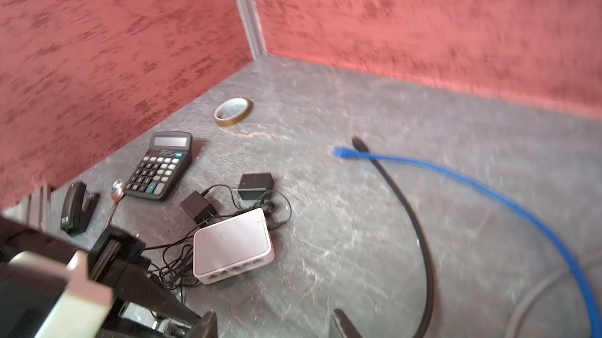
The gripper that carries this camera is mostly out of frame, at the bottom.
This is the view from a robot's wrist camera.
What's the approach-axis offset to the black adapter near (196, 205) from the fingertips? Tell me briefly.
Approx. 26.2 centimeters.

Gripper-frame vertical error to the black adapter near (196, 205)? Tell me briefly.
Move the gripper 9.8 centimeters down.

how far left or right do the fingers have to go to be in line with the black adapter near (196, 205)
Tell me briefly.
Around 11.3 centimeters to the left.

